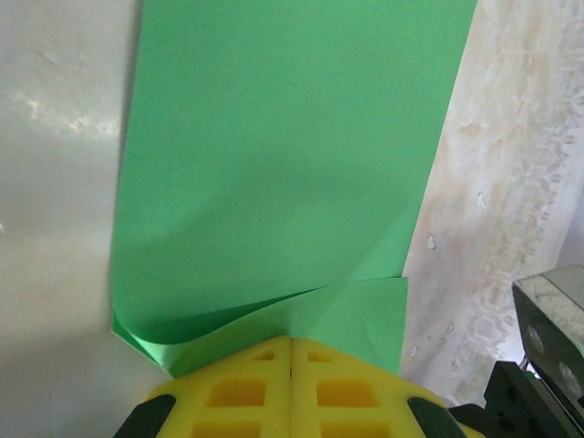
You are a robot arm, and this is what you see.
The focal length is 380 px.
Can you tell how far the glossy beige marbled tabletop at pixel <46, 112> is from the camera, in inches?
1.8 in from the camera.

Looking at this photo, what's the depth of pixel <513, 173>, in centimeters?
The camera is 21.4 cm from pixel <513, 173>.

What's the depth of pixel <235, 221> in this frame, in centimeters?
Estimated at 7.1 cm.

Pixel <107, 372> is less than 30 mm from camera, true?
no

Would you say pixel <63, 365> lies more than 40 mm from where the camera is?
yes

